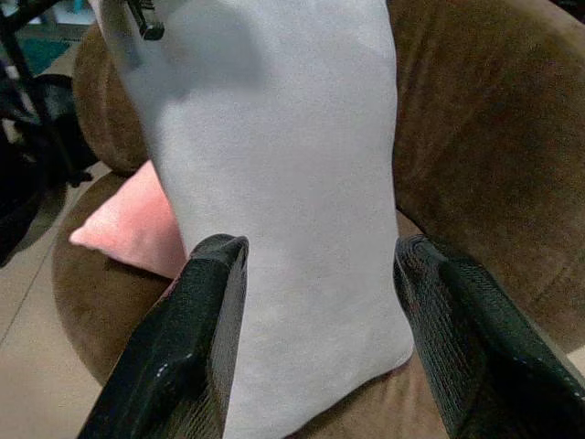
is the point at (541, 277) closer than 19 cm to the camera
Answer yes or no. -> no
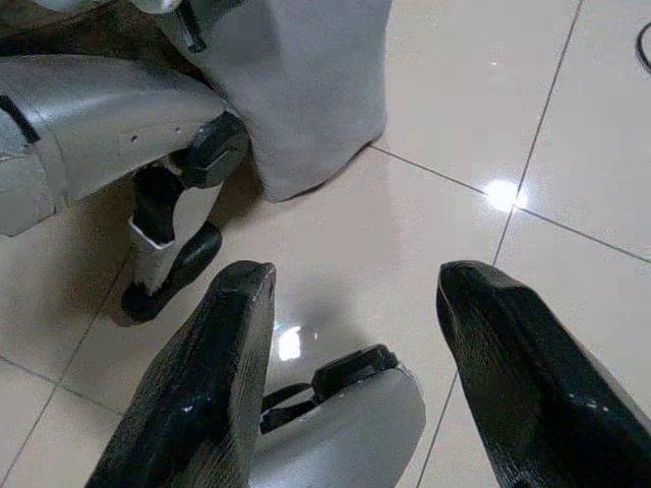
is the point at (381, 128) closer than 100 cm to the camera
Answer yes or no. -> yes
